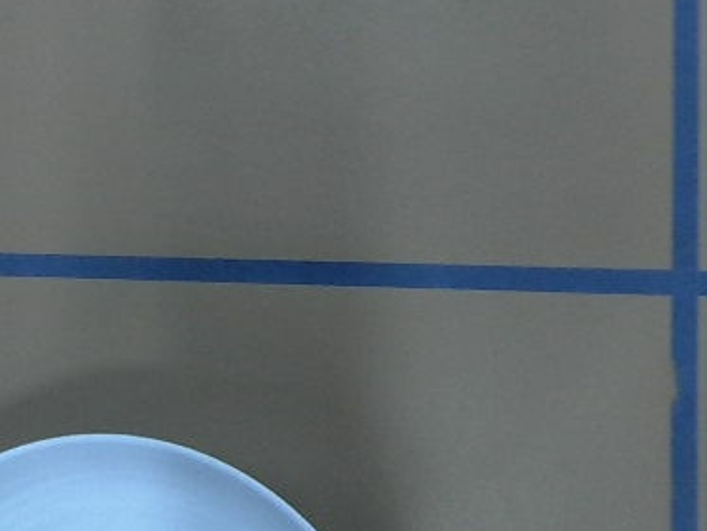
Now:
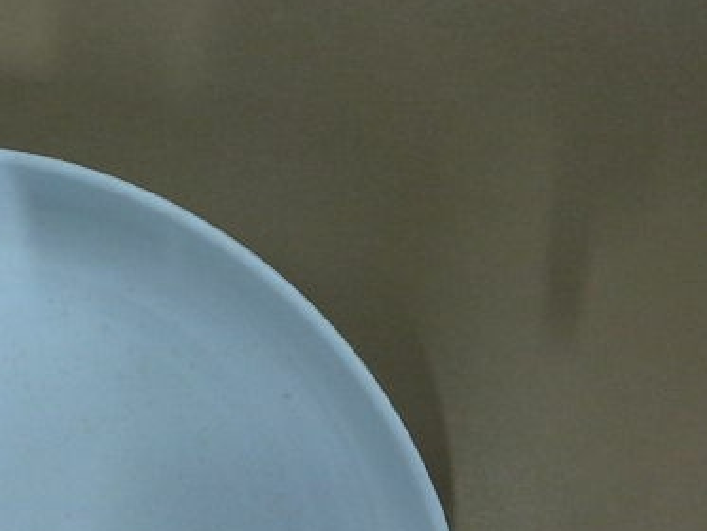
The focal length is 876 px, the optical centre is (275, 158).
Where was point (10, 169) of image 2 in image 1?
[117, 442]
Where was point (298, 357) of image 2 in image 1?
out of view
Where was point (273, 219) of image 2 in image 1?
[270, 451]
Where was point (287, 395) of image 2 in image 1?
out of view
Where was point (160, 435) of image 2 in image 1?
out of view
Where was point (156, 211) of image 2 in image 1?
[200, 459]
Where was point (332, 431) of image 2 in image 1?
out of view
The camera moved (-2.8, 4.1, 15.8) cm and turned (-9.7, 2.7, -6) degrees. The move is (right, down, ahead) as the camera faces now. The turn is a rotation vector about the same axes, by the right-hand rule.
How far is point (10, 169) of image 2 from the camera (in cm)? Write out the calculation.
Same point in image 1: (117, 442)
Lens distortion: small
Without the rotation = (117, 442) rotated by (9.7, -2.7, 6) degrees = (60, 268)
Parallax in y = 268 - 169 = 99 px
Pixels from centre = 268 - 158 = 110 px
Depth = (focal length · move down - pixels from centre · move ahead) / parallax = (876 · 4.1 - 110 · 15.8) / 99 = (3591.6 - 1738) / 99 = 1853.6 / 99 = 18.7 cm
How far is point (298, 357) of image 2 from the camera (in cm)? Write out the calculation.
Same point in image 1: out of view, so can't triangulate
Depth by eye ≈ 19.2 cm
